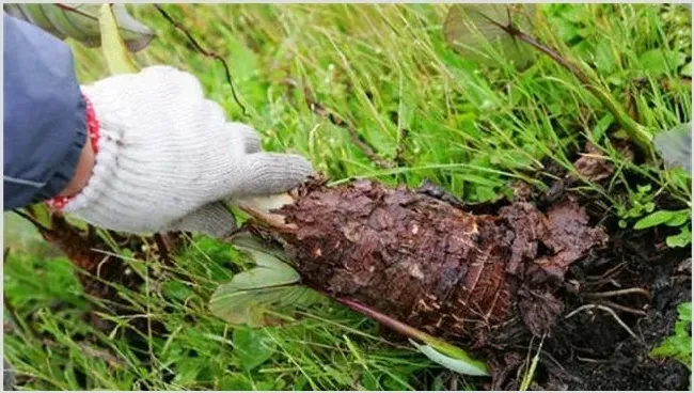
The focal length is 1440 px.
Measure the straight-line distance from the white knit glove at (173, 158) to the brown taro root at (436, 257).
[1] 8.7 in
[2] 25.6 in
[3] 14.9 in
[1]

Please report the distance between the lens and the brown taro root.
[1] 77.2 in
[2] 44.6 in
[2]

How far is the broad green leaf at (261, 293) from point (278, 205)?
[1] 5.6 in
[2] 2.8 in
[2]

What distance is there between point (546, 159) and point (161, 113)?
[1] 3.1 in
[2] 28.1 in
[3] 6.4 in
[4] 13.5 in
[4]

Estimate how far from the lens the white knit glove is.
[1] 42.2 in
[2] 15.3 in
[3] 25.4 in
[1]

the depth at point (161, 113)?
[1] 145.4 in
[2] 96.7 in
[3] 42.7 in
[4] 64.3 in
[3]

